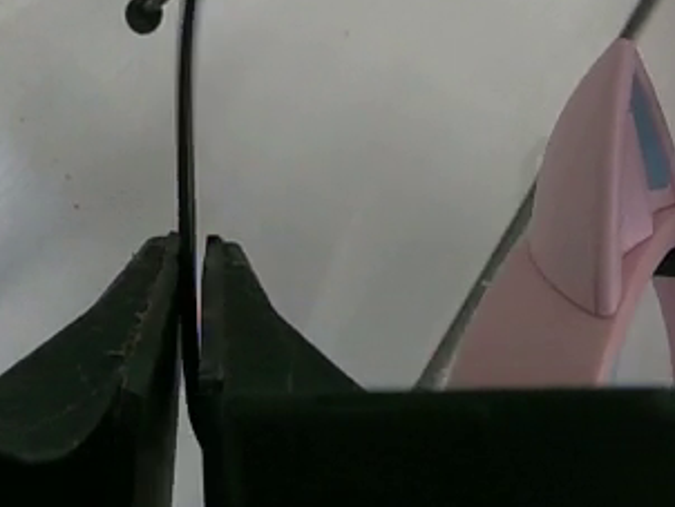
<question>Of point (477, 293) and point (396, 1), is the latter farther from the camera?</question>
<answer>No.</answer>
<question>How far does point (381, 307) sit from point (519, 266)? Answer in centimeters. No need to be exact. Number only.</question>
<answer>28</answer>
<question>Does point (519, 266) lie farther from the camera than point (32, 391)?</question>
<answer>Yes.</answer>
<question>Checking: how far is point (501, 39) from my camera right now? Answer in centimeters. No need to be exact. Number only.</question>
<answer>51</answer>
<question>Depth of point (381, 307) from the viewer? Answer in centimeters. No need to be exact. Number only.</question>
<answer>46</answer>
